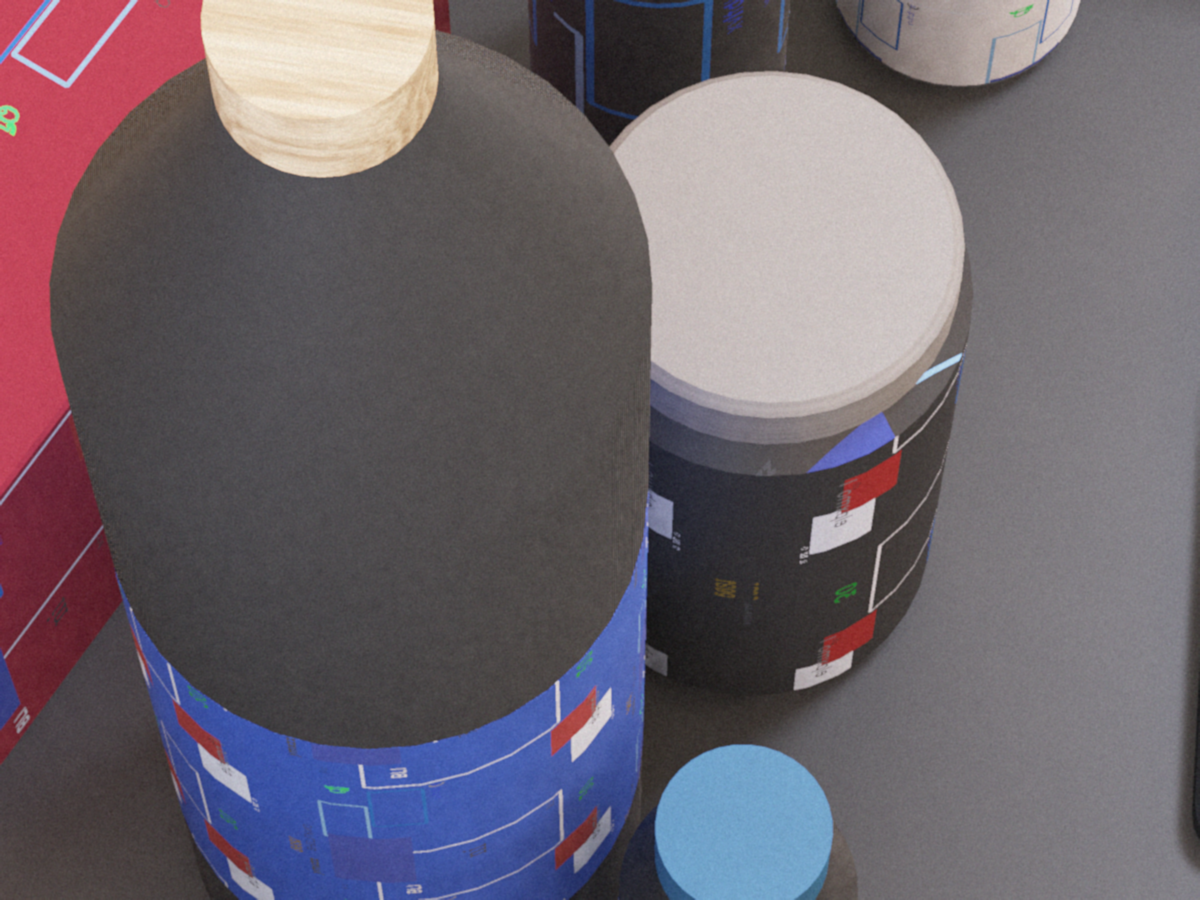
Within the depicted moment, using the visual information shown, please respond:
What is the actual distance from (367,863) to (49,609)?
0.379ft

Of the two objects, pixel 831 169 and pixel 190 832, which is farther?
pixel 190 832

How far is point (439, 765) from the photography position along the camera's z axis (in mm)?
686

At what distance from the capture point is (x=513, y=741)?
0.689 meters

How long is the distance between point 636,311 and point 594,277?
0.013 meters

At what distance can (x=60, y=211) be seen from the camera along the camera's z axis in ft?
2.562

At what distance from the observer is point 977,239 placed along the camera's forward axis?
88.5cm

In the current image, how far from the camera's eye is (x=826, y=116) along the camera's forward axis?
29.31 inches

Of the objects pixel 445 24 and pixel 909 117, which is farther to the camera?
pixel 909 117

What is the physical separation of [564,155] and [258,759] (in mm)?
136

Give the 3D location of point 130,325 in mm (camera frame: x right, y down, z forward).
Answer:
(-66, -17, 598)

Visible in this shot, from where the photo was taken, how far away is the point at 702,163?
2.430ft

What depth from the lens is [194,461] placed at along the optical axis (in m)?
0.600

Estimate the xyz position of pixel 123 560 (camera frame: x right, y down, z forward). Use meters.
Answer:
(-0.073, 0.017, 0.658)

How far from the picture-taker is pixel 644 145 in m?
0.742

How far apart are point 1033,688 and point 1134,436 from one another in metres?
0.059

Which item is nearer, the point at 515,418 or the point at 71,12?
the point at 515,418

